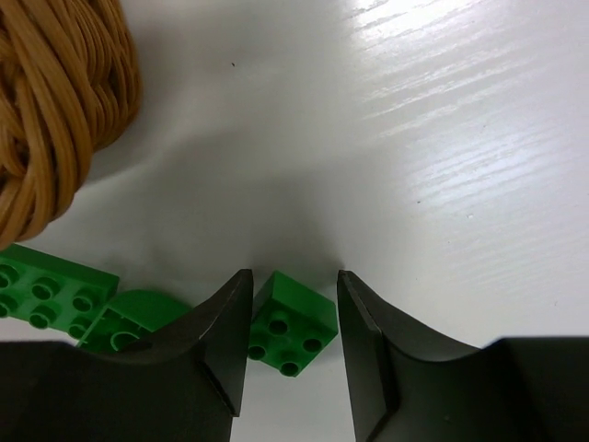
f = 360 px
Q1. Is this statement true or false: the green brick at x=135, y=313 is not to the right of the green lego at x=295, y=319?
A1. True

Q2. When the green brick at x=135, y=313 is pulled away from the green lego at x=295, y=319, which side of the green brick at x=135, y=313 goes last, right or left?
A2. Right

